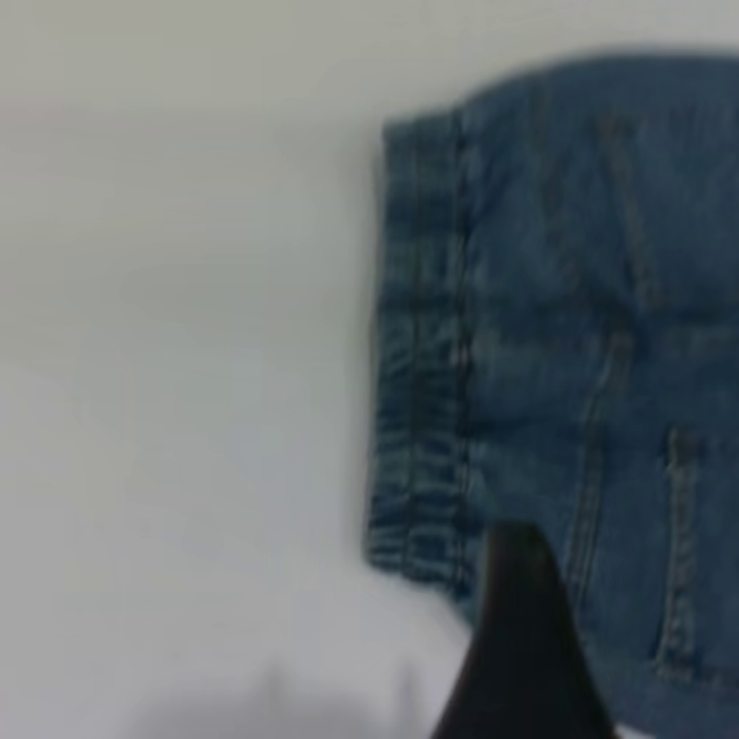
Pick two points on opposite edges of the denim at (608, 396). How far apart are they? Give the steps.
Physical size ≈ 33.2 cm
Edges: (608, 59), (608, 704)
Size in the image = 704 − 59 = 645 px
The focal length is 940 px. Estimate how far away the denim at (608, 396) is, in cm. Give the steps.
Depth = focal length × physical size / size in the image = 940 × 33.2 / 645 = 48.4 cm
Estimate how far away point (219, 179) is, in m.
0.498
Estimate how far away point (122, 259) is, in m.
0.476
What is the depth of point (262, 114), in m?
0.515
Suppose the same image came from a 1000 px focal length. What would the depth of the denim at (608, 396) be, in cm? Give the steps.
Depth = focal length × physical size / size in the image = 1000 × 33.2 / 645 = 51.5 cm
